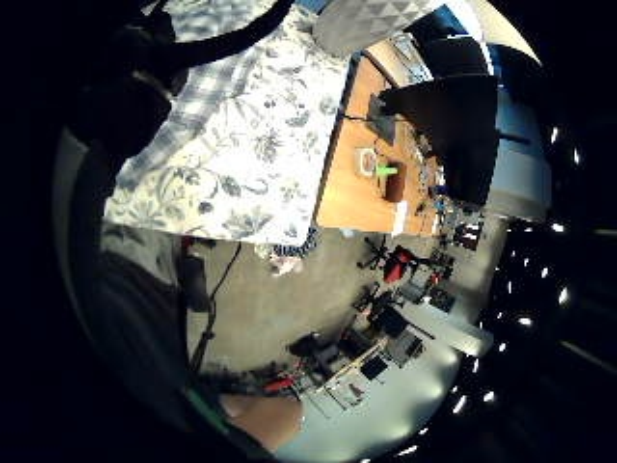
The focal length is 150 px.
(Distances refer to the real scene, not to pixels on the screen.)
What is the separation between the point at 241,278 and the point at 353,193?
1.205 m

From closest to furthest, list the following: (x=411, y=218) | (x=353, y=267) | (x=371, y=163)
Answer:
1. (x=371, y=163)
2. (x=411, y=218)
3. (x=353, y=267)

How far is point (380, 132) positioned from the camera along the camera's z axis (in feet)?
1.908

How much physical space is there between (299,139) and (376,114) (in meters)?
0.438

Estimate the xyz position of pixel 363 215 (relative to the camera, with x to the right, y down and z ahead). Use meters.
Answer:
(0.233, 0.019, 0.649)

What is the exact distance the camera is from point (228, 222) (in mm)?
318

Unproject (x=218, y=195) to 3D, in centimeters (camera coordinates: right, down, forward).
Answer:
(-20.3, -3.3, 29.3)

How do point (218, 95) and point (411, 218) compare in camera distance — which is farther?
point (411, 218)

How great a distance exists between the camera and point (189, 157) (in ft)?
0.784

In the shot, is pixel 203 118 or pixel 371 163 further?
pixel 371 163

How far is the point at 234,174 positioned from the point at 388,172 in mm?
613

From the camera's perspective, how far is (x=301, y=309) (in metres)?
1.632

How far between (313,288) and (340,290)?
1.698 feet

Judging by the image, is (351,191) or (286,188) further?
(351,191)

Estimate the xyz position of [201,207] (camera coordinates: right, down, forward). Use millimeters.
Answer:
(-238, -7, 277)

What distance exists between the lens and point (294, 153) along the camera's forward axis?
36.2 cm

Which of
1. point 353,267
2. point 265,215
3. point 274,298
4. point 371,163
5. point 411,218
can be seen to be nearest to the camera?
point 265,215

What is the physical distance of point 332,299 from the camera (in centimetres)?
189.3

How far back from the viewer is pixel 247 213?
0.337 meters

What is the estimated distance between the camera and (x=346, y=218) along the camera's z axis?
0.592 m

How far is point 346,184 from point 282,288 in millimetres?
1342

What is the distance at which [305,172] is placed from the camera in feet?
1.292

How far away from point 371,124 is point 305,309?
1.993 meters
